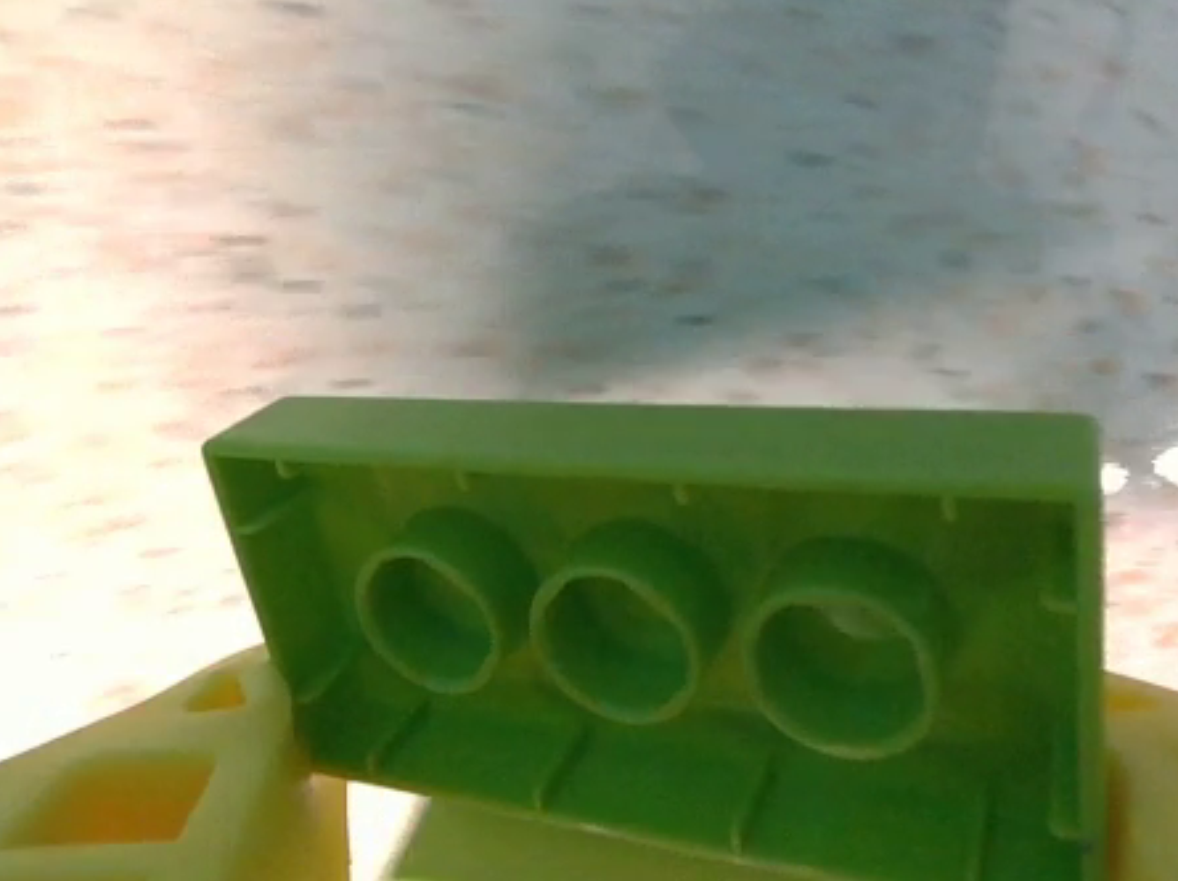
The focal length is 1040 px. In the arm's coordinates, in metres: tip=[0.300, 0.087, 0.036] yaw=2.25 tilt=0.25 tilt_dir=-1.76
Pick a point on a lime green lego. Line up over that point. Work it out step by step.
Lime green lego: at (755, 633)
Going straight down, the gripper lands at: (673, 710)
Offset right in the picture ≈ 0.009 m
Offset up in the picture ≈ 0.019 m
Picture right, in the arm's axes = (cos(yaw), sin(yaw)) = (cos(2.25), sin(2.25)) = (-0.628, 0.778)
Picture up, in the arm's axes = (-sin(yaw), cos(yaw)) = (-0.778, -0.628)
Move = offset right · picture right + offset up · picture up = 0.009 · (-0.628, 0.778) + 0.019 · (-0.778, -0.628) = (-0.020, -0.005) m
Target = tip + move = (0.300, 0.087) + (-0.020, -0.005) = (0.280, 0.082) m
Length of the move = √((-0.020)² + (-0.005)²) = 0.021 m
Lined up already (within 0.02 m)? 0.021 ≥ 0.02, so no
